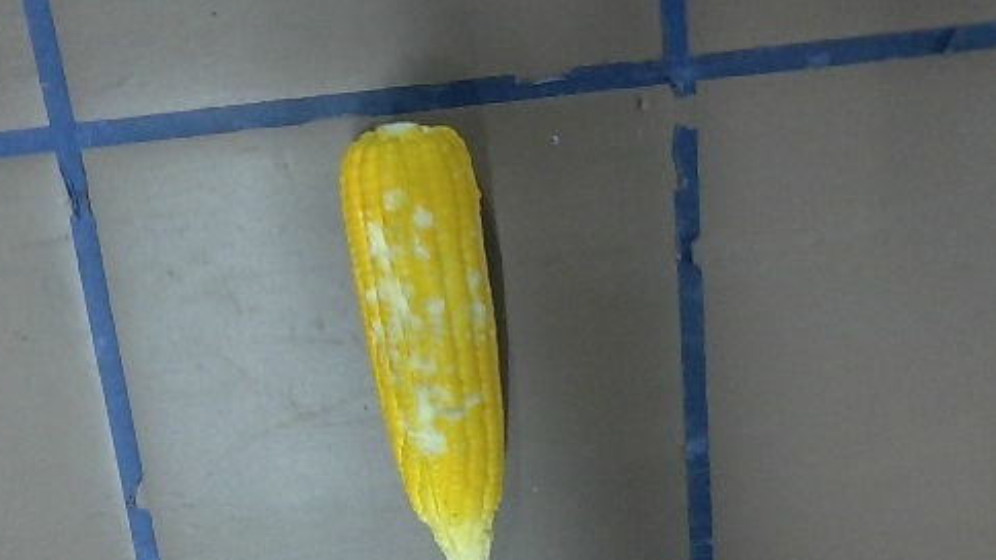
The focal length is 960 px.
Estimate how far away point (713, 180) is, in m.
0.370
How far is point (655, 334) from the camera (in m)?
0.387
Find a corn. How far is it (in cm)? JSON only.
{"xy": [408, 176], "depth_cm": 32.6}
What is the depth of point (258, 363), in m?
0.390
